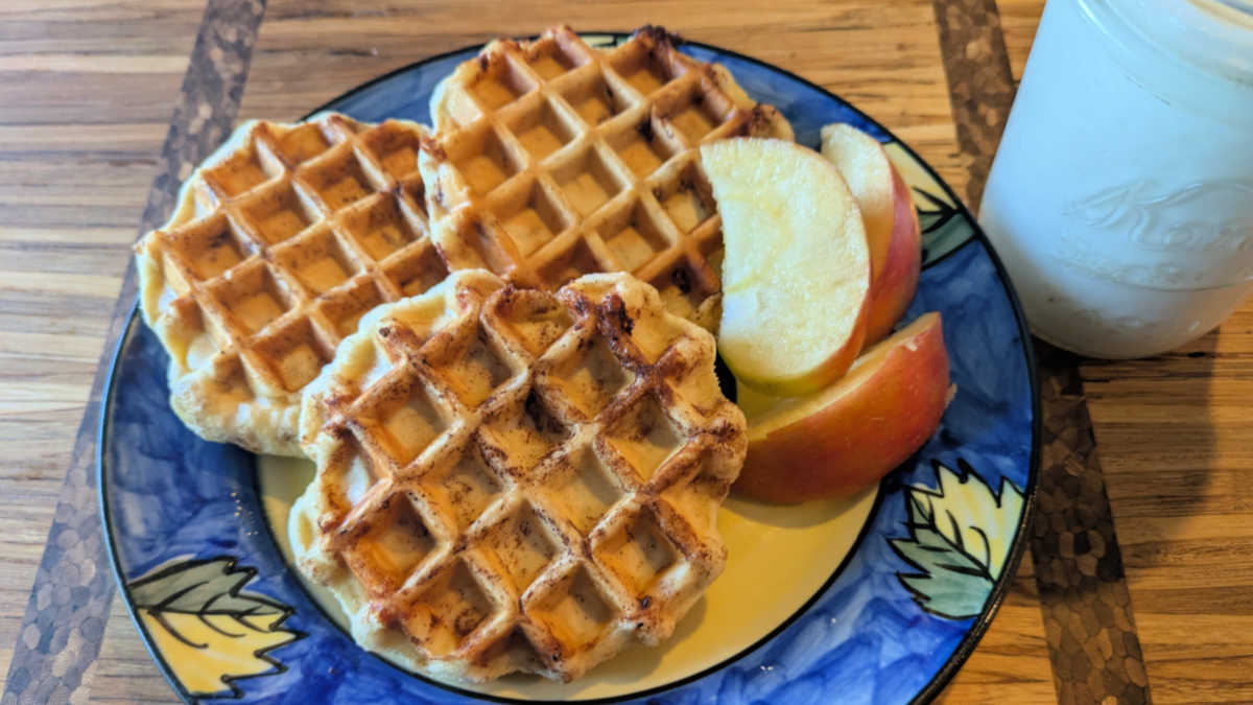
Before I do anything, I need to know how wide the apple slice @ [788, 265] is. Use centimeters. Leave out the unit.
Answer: 3.4
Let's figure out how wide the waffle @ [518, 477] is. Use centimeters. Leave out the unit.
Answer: 10.1
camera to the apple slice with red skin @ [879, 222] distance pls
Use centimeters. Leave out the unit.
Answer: 26.8
